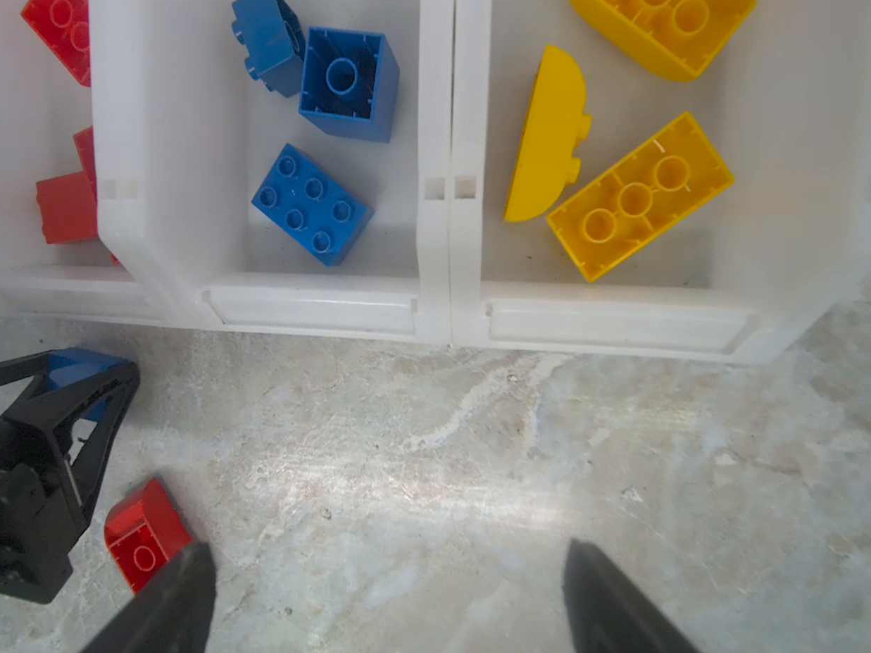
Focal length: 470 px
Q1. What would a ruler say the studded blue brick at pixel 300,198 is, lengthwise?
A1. Around 2.0 inches.

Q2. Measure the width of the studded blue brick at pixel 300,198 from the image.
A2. Around 1.2 inches.

